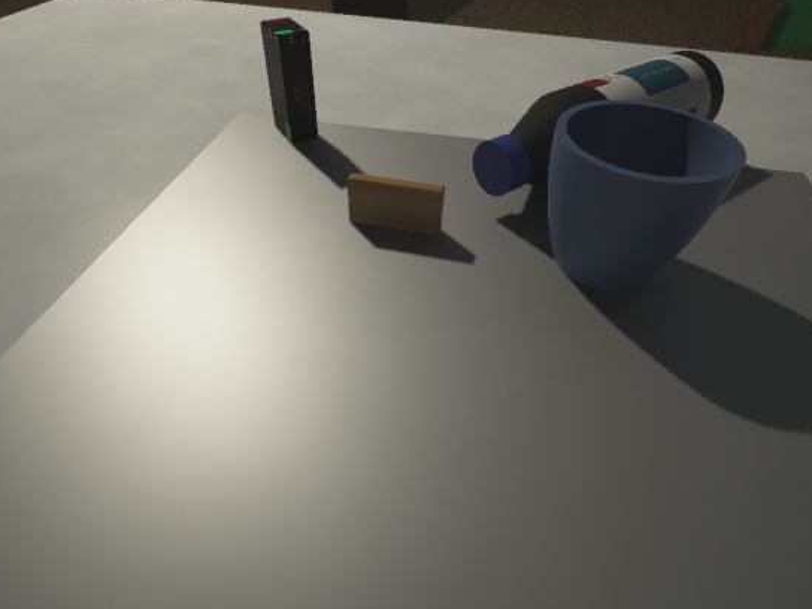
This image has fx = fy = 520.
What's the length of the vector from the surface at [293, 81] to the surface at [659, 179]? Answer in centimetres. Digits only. 22.9
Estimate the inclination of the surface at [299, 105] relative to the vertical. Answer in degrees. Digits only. 0
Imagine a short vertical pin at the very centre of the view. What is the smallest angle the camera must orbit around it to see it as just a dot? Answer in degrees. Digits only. 46
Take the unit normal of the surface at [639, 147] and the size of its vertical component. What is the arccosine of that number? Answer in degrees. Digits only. 83
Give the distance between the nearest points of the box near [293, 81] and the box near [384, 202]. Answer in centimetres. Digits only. 9.5
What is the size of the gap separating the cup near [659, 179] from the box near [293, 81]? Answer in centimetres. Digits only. 16.7
